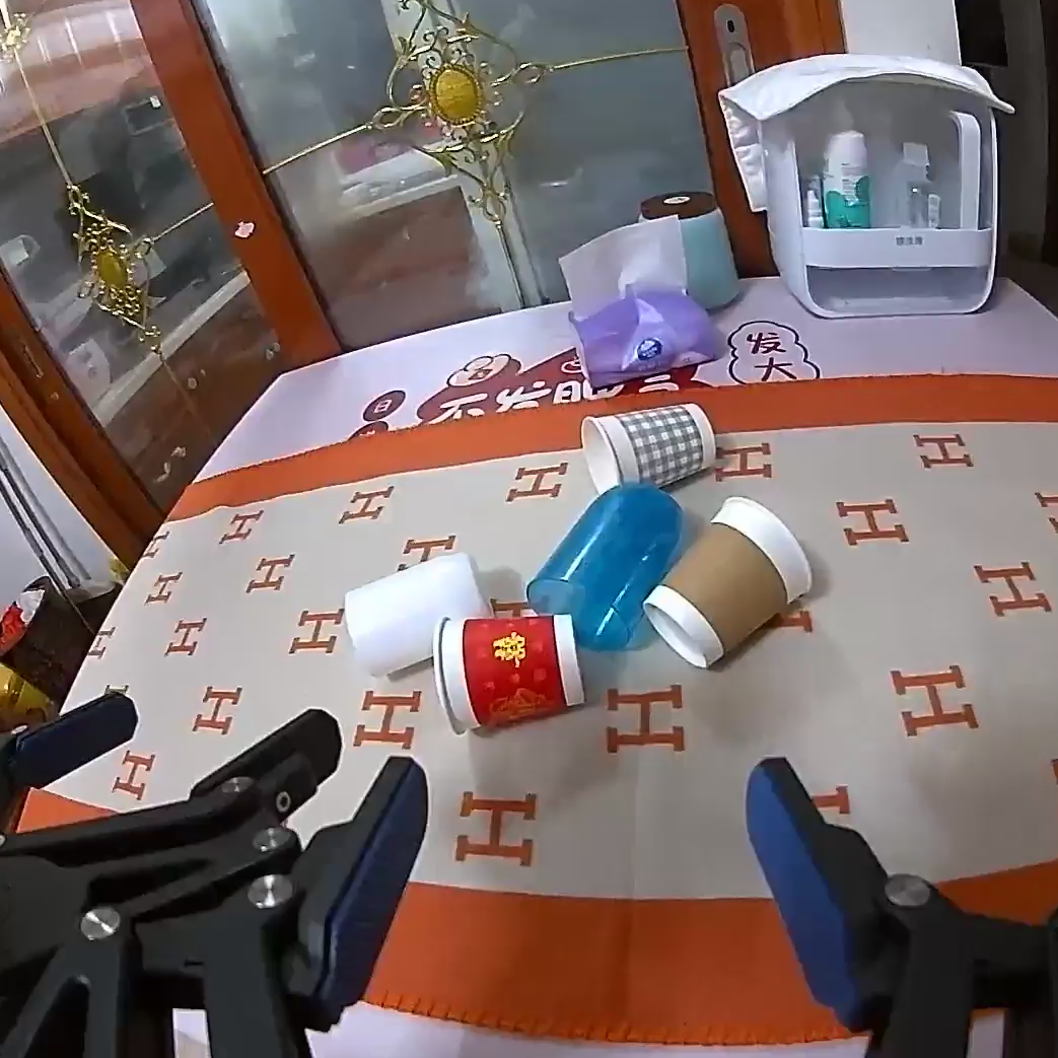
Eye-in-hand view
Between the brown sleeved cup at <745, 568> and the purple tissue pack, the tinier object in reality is the brown sleeved cup.
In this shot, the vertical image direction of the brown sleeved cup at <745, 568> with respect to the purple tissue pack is down.
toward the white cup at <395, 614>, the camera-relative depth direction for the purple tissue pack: closer
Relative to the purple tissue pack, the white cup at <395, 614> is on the left in the image.
